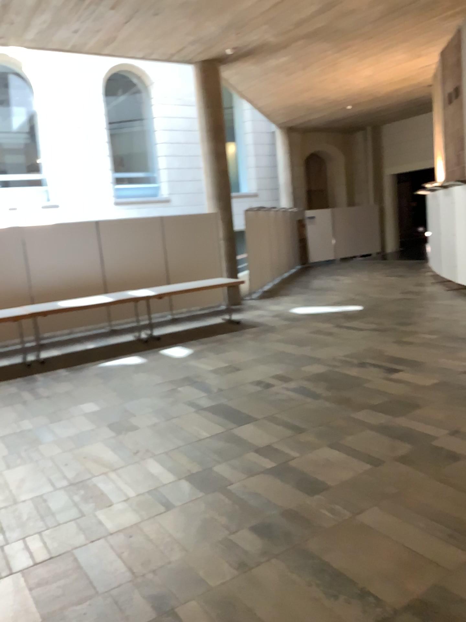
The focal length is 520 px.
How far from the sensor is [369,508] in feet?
9.28

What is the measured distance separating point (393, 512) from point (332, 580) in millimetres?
640

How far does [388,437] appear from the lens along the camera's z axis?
12.1 ft

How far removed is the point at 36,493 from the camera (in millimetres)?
3381

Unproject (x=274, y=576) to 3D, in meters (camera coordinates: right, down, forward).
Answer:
(0.19, 1.22, 2.35)

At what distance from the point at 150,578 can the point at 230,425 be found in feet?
6.15

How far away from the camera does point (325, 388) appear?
4895mm

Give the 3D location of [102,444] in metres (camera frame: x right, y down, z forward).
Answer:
(-1.01, 1.09, 4.06)

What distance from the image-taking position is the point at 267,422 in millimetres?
4207

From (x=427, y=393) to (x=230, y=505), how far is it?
229 centimetres

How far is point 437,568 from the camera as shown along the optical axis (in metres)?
2.30

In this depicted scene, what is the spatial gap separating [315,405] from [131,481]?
5.81 feet

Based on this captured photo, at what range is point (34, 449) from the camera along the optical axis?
4.08m

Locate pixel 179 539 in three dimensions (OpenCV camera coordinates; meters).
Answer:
(-0.27, 1.22, 2.70)

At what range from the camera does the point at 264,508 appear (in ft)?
9.59

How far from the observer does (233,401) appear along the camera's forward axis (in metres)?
4.84
